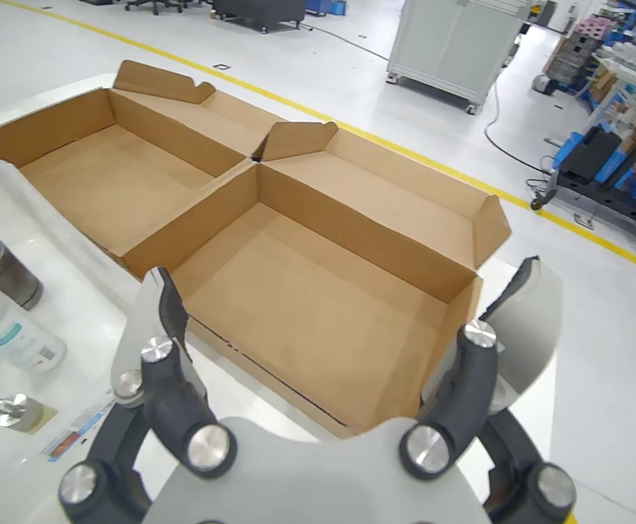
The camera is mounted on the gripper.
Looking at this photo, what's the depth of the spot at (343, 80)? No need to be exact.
233 cm

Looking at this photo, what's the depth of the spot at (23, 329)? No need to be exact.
23 cm

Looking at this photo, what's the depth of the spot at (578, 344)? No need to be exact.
103 cm

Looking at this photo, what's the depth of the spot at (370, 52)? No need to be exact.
294 cm

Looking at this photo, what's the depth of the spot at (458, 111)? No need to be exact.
228 cm

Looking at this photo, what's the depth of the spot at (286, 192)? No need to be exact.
40 cm

